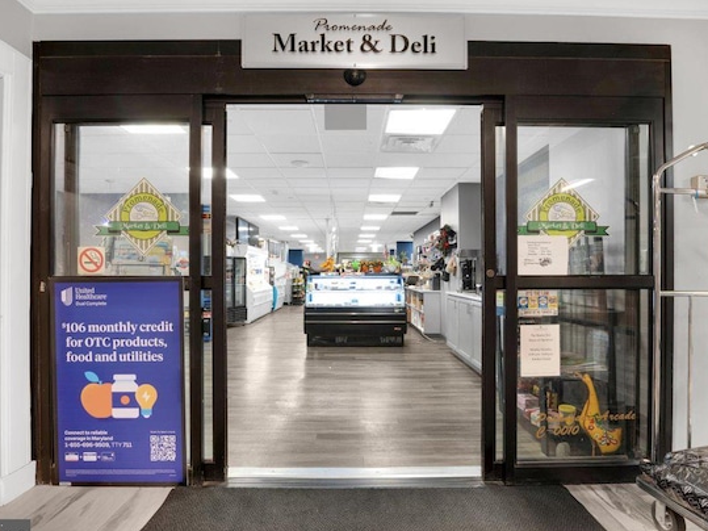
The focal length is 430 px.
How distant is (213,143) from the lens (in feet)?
8.71

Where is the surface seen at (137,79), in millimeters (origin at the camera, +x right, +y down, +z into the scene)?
(-1304, -1119, 2626)

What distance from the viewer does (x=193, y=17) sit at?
2645mm

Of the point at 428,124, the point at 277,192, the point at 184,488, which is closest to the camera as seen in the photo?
the point at 184,488

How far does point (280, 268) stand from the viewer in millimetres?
16729

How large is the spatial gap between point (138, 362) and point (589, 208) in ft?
9.56

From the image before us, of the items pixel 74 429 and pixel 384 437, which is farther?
pixel 384 437

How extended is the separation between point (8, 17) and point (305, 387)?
3914 mm

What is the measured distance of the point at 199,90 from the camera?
8.60 feet

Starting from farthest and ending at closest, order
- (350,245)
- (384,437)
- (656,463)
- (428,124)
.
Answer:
(350,245)
(428,124)
(384,437)
(656,463)

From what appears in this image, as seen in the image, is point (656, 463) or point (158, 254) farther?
point (158, 254)

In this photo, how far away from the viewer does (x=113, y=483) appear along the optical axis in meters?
2.59

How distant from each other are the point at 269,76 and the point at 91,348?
196 cm

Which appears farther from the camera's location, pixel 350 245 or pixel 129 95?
pixel 350 245

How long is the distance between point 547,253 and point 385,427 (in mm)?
1948

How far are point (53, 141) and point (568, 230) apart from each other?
3.21 meters

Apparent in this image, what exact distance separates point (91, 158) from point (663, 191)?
3331 mm

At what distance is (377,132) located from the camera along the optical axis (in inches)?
186

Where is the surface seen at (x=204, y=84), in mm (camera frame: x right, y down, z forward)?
(-901, -1088, 2622)

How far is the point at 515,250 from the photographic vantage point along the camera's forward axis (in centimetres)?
259

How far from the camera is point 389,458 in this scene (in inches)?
118

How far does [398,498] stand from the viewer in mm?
2418

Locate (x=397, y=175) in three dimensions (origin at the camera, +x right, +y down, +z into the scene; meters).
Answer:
(0.68, -1.41, 6.75)
